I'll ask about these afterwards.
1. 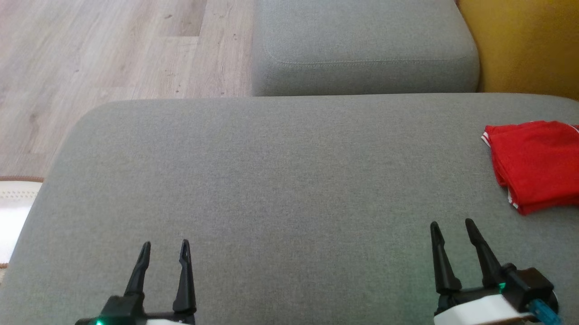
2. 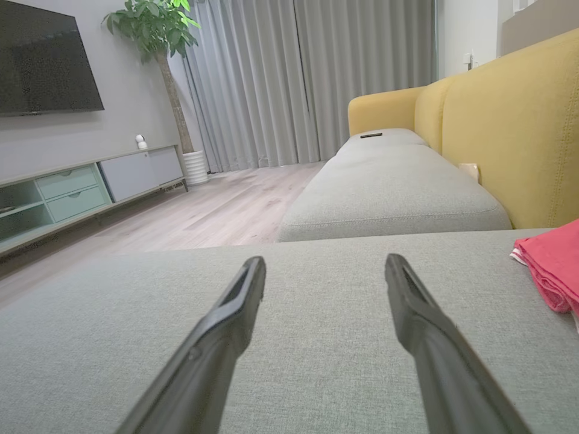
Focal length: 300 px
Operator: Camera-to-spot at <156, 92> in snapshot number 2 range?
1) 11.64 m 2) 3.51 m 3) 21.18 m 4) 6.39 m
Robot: 2
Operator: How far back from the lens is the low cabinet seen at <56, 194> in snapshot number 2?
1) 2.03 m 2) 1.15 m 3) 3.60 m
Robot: 1
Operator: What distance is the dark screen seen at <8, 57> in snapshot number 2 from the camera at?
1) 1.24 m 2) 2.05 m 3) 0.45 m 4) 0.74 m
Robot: 2
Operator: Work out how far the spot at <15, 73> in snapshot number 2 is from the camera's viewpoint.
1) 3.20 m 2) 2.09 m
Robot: 2
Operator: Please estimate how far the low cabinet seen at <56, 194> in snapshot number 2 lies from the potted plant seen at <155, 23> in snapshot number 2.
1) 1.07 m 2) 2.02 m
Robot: 2
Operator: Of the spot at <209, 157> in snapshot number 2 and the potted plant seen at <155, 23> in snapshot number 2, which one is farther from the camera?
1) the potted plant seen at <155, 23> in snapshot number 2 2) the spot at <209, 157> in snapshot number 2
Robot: 2
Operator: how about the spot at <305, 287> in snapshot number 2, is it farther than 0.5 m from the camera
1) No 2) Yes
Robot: 1
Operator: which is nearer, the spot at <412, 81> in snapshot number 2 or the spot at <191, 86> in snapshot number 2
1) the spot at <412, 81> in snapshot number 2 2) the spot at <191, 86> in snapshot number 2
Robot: 1
